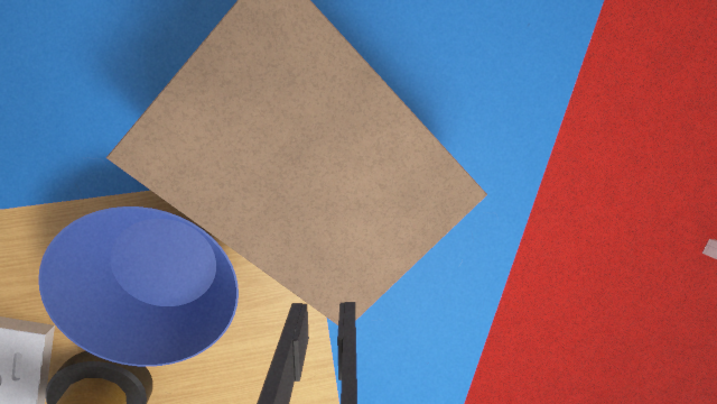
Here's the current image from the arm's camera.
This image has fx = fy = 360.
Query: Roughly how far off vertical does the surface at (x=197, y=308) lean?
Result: roughly 30°
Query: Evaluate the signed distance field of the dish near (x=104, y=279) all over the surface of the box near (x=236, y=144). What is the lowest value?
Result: roughly 0.02 m
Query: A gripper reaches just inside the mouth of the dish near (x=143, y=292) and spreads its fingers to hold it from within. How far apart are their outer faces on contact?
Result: roughly 0.14 m
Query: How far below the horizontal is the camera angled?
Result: roughly 69°
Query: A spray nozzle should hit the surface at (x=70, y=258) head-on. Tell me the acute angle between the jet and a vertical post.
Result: roughly 61°
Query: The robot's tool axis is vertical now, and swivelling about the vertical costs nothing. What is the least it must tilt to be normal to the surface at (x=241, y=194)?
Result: roughly 0°
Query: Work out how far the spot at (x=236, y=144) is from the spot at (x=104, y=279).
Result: roughly 0.21 m
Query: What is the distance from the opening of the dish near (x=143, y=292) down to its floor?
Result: roughly 0.05 m
